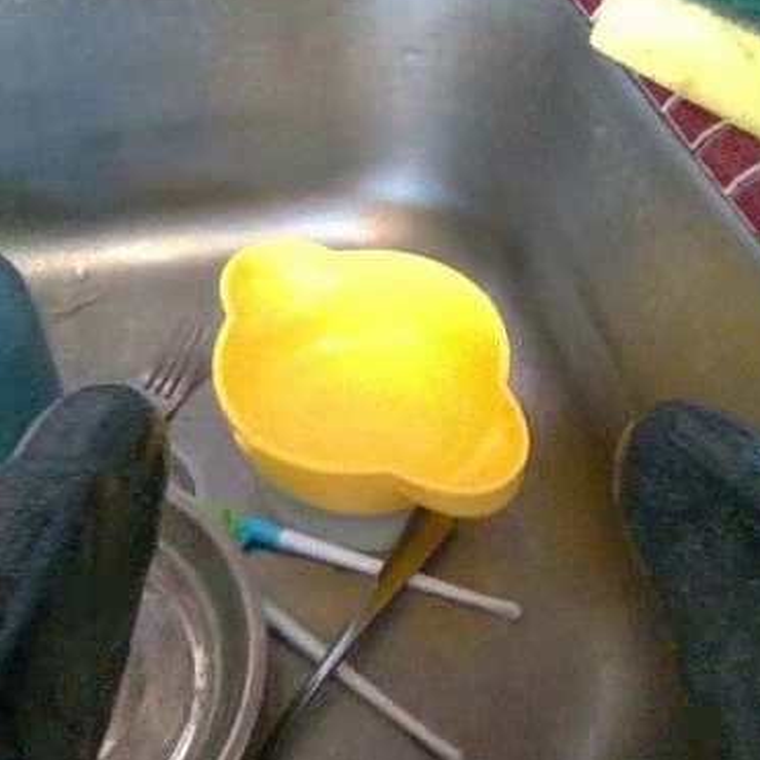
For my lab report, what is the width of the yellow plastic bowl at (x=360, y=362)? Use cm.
10.2 centimeters
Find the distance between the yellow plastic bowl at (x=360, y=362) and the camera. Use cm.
30.3 centimeters
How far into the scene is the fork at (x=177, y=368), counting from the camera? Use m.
0.363 meters
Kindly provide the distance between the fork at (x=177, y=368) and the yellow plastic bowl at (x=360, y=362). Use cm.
9.8 centimeters
